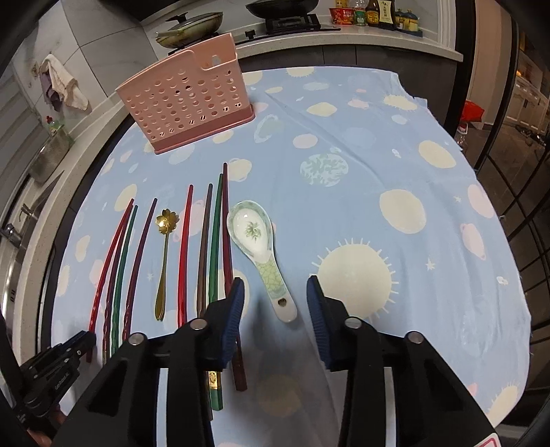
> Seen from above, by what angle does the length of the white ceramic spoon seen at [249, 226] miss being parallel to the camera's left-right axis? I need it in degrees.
67
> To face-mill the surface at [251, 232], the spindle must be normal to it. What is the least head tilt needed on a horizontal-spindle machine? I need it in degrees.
83
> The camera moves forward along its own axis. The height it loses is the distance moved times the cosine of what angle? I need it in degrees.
34
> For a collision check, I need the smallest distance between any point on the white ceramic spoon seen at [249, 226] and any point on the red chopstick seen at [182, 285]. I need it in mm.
48
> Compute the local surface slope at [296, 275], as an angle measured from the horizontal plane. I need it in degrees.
0
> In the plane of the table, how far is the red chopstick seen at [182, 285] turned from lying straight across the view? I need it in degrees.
82
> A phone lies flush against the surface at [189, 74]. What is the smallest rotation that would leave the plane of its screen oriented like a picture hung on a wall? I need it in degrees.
3
